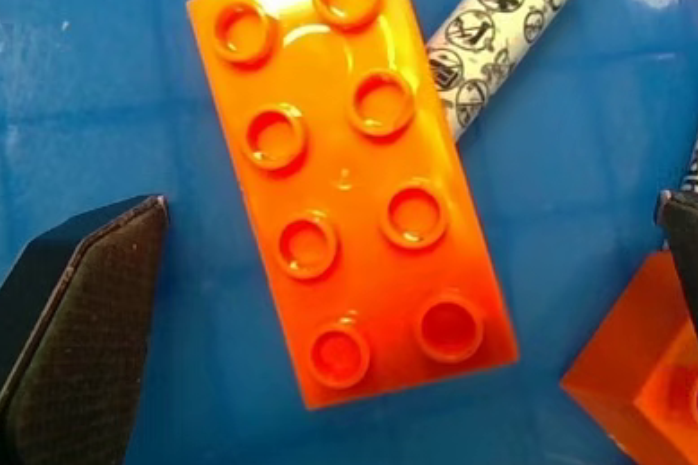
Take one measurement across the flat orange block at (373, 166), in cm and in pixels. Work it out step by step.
Real span ≈ 3.0 cm
Opposite edges: (247, 206), (454, 141)
Span in pixels = √((454 − 247)² + (206 − 141)²) = 217 px
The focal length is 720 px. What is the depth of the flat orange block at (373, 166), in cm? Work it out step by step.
Depth = focal length × real span / span in pixels = 720 × 3.0 / 217 = 10.0 cm
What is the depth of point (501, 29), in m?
0.112
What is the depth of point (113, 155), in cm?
10.8
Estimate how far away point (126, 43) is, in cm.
11.1
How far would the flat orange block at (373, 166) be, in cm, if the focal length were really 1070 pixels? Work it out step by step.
Depth = focal length × real span / span in pixels = 1070 × 3.0 / 217 = 14.8 cm
